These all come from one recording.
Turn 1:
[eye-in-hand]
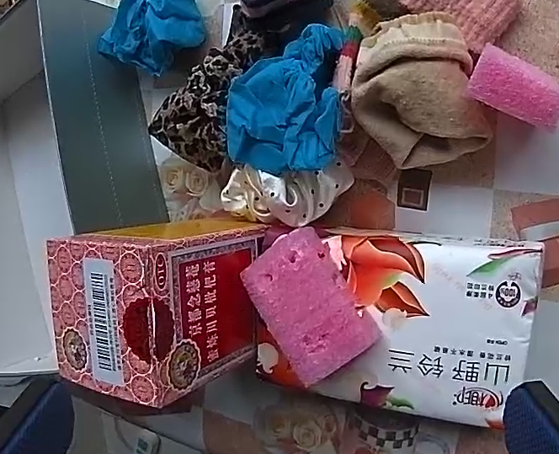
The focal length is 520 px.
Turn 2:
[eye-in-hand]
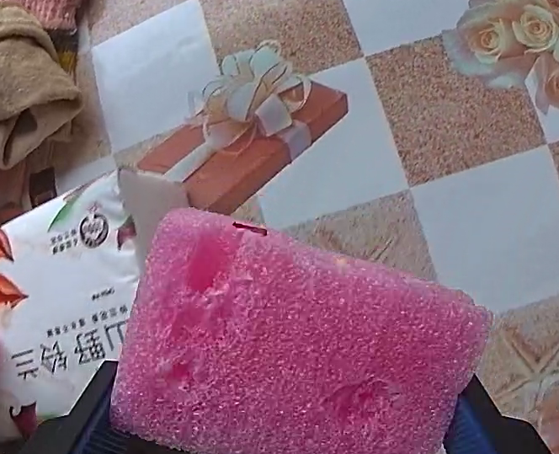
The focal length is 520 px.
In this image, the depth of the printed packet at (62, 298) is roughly eighteen centimetres.
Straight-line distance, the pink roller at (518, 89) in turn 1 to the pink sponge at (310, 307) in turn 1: fourteen centimetres.
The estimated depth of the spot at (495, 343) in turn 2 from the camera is twenty-one centimetres.
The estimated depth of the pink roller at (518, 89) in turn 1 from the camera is twenty-one centimetres.
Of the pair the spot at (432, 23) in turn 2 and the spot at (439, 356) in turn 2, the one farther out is the spot at (432, 23) in turn 2.
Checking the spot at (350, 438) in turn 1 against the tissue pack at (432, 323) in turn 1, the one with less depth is the tissue pack at (432, 323) in turn 1.
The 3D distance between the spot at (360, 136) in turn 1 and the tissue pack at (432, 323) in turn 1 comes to twelve centimetres.
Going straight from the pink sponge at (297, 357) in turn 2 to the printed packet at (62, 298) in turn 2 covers twelve centimetres.
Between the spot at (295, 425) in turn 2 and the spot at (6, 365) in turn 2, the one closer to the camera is the spot at (295, 425) in turn 2.
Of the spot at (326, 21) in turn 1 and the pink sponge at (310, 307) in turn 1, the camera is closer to the pink sponge at (310, 307) in turn 1.
